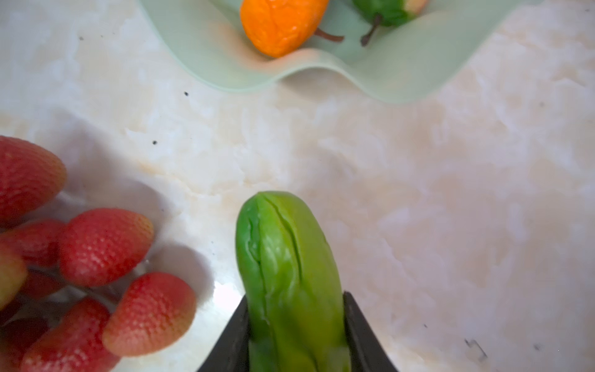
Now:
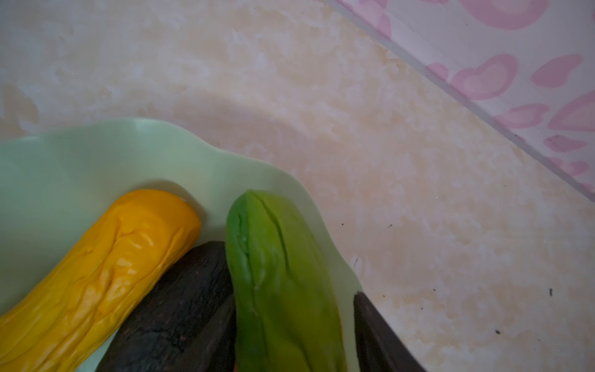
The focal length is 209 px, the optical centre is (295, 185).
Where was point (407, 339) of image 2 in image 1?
[562, 39]
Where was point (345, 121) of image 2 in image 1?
out of view
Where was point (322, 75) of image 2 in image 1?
out of view
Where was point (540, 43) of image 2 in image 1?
out of view
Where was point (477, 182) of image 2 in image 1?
out of view
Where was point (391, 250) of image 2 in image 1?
out of view
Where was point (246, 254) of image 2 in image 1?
moved
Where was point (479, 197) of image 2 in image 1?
out of view
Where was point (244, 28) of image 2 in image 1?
out of view
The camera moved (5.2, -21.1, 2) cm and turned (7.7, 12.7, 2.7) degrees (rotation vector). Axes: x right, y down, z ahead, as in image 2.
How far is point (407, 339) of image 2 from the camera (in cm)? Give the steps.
In image 1: (562, 39)
Lens distortion: small, but non-square pixels can throw off triangulation
Depth by eye ≈ 18.3 cm
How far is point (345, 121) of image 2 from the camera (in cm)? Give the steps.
In image 1: out of view, so can't triangulate
Depth by eye ≈ 20.3 cm
